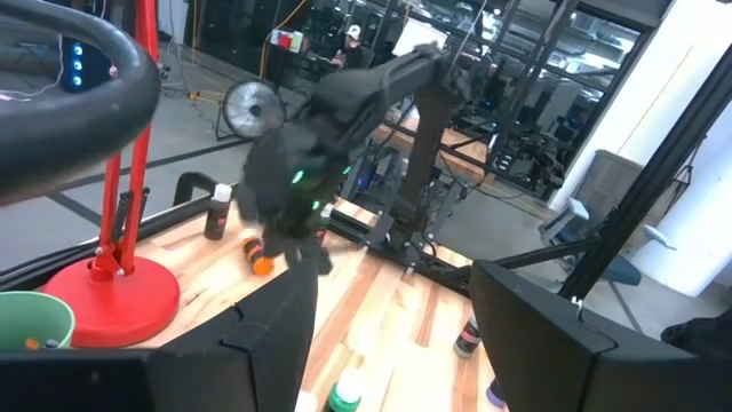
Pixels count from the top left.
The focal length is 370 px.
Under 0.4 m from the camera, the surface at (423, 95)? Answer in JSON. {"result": false}
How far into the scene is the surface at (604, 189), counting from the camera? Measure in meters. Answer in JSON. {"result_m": 3.06}
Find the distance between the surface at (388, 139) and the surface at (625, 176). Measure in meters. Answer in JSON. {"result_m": 2.14}
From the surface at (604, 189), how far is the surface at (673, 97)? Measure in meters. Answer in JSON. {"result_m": 1.30}
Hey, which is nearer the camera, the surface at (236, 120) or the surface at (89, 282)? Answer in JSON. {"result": "surface at (89, 282)"}
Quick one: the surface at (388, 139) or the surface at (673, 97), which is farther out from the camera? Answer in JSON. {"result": "surface at (673, 97)"}
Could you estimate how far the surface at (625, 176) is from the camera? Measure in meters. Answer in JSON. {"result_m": 2.91}
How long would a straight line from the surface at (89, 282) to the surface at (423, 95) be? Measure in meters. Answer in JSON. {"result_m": 0.54}
